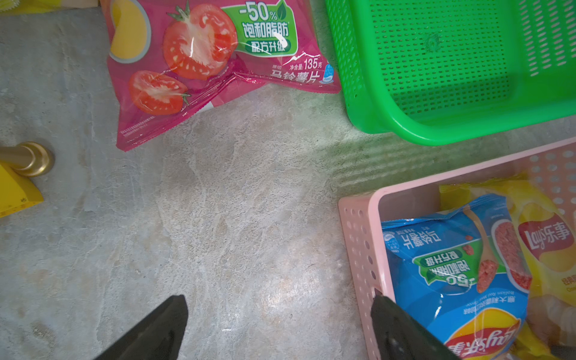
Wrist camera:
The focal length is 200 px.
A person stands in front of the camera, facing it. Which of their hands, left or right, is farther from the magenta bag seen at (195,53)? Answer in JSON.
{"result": "left"}

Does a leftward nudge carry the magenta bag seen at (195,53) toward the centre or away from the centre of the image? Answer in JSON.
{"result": "away from the centre"}

